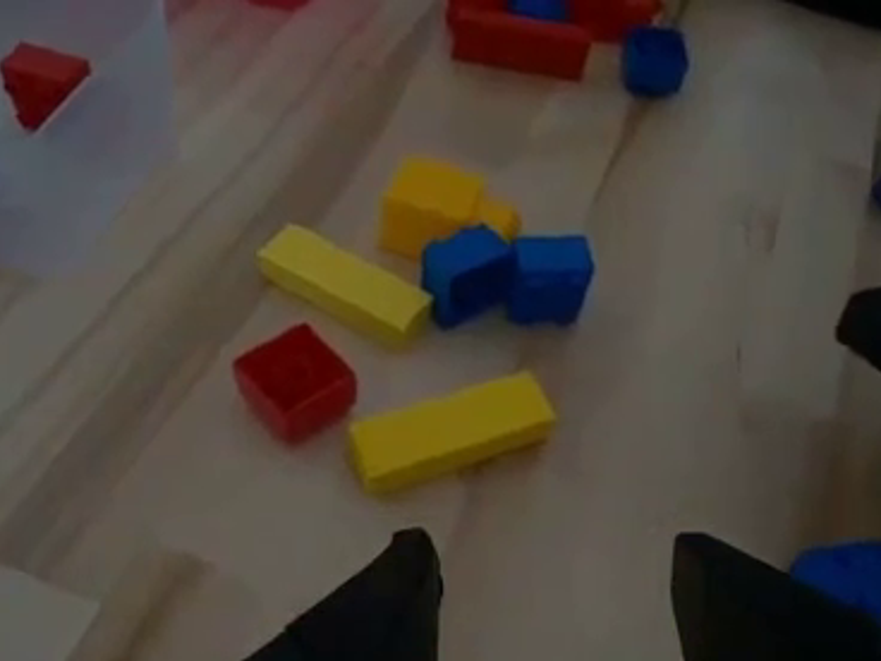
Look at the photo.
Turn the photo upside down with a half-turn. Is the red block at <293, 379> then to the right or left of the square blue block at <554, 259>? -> right
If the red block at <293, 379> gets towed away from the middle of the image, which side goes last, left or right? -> right
